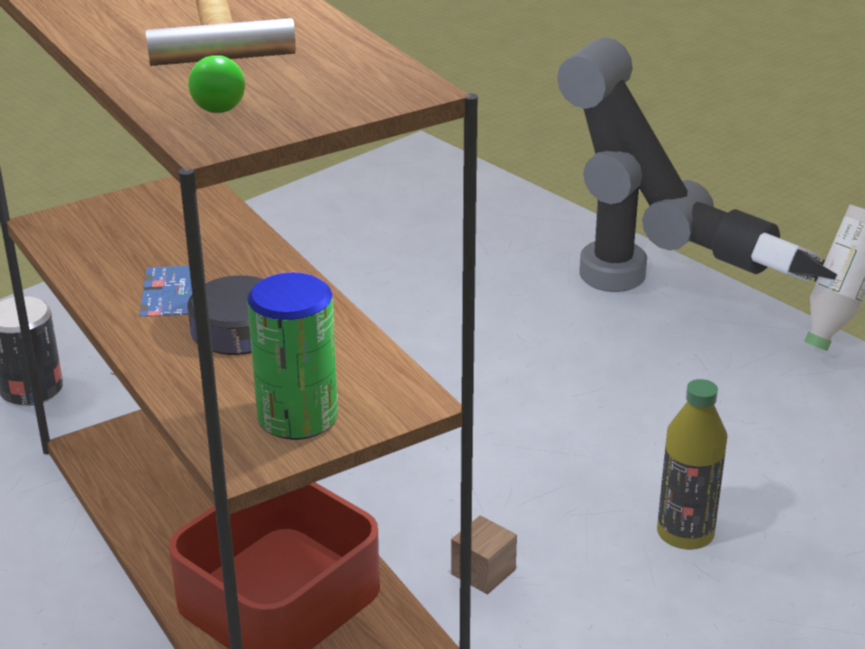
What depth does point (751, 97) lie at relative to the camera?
3985 mm

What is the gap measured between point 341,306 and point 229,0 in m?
0.295

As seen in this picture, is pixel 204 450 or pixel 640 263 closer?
pixel 204 450

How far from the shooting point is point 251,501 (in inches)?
45.03

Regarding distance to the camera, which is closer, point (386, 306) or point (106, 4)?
point (106, 4)

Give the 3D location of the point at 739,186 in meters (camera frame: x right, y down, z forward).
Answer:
(0.737, -0.332, 3.560)

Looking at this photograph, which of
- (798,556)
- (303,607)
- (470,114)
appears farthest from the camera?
(798,556)

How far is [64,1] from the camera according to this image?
123.3 cm

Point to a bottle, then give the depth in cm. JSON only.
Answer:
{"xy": [693, 470], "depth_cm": 146.3}

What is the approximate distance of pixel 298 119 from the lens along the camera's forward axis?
3.410ft

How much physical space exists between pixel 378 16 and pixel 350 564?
10.880ft

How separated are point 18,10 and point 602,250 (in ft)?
3.019

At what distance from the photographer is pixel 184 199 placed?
981 millimetres

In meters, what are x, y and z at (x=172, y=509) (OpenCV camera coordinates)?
(-0.272, 0.194, 1.551)

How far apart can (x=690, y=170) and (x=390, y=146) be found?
150.2cm

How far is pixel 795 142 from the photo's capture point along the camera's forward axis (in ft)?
12.320

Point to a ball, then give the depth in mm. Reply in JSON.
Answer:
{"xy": [216, 84], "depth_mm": 1022}

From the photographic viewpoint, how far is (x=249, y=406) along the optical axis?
48.36 inches

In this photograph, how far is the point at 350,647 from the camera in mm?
1384
